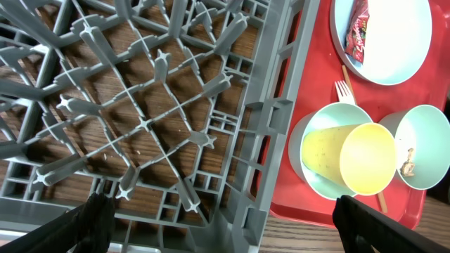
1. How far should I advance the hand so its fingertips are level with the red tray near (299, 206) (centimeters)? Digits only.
16
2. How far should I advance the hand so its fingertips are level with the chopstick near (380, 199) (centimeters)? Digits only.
20
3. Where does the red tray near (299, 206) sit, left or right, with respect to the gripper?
right
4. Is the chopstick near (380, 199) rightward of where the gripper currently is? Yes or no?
yes
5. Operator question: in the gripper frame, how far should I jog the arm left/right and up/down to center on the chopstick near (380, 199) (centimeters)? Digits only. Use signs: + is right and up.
[24, -19]
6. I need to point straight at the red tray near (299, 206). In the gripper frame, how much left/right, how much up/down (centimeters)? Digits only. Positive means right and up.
[10, -16]
